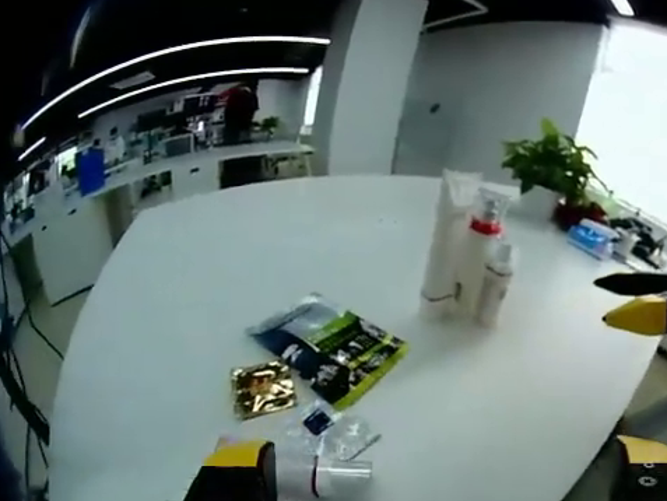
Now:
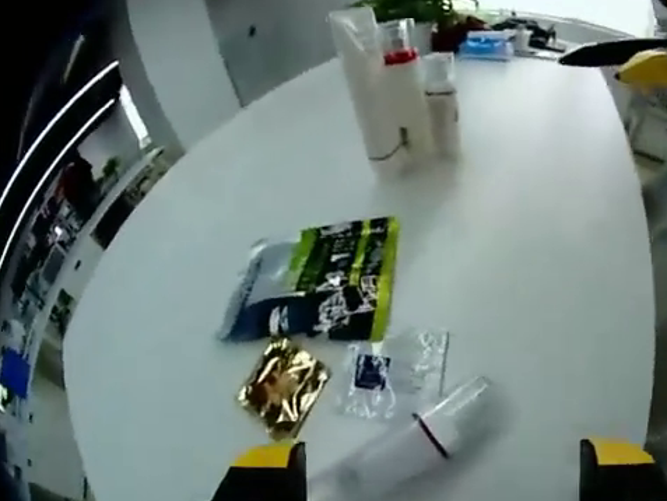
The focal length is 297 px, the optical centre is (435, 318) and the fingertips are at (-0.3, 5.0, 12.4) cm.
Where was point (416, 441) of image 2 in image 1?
[305, 474]
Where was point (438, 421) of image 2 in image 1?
[323, 473]
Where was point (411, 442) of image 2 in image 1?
[303, 473]
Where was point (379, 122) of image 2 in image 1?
[442, 270]
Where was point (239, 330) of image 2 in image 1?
[265, 338]
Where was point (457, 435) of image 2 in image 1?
[329, 487]
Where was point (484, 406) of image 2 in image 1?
[359, 485]
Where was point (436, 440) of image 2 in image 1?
[315, 481]
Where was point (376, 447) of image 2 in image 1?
[283, 463]
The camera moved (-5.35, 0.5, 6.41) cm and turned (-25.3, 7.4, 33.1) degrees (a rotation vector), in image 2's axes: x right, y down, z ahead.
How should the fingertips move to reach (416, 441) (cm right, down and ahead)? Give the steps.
In image 1: (305, 474)
Lens distortion: large, but it mostly cancels out here
Without the rotation = (305, 474) rotated by (25.3, -7.4, -33.1) degrees = (345, 388)
Parallax in x = 345 − 416 = -71 px
Pixels from centre = 345 − 435 = -90 px
Depth = (focal length × move right − pixels from centre × move ahead) ÷ parallax = (297 × (-5.35) − (-90) × 6.41) ÷ (-71) = (-1588.95 − (-576.9)) ÷ (-71) = -1012.05 ÷ (-71) = 14.3 cm
Right of the camera ≈ -1.0 cm
Down from the camera ≈ 6.3 cm
Offset = (right, down, depth) − fingertips = (-1.0, 6.3, 14.3) − (-0.3, 5.0, 12.4) = (-0.7, 1.3, 1.9) cm
Is that point where the fingertips would close? no
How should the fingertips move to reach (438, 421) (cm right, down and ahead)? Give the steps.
In image 1: (323, 473)
Lens distortion: large, but it mostly cancels out here
Without the rotation = (323, 473) rotated by (25.3, -7.4, -33.1) degrees = (358, 379)
Parallax in x = 358 − 438 = -80 px
Pixels from centre = 358 − 435 = -77 px
Depth = (focal length × move right − pixels from centre × move ahead) ÷ parallax = (297 × (-5.35) − (-77) × 6.41) ÷ (-80) = (-1588.95 − (-493.57)) ÷ (-80) = -1095.38 ÷ (-80) = 13.7 cm
Right of the camera ≈ 0.1 cm
Down from the camera ≈ 5.0 cm
Offset = (right, down, depth) − fingertips = (0.1, 5.0, 13.7) − (-0.3, 5.0, 12.4) = (0.4, 0.0, 1.3) cm
Is that point where the fingertips would close? maybe
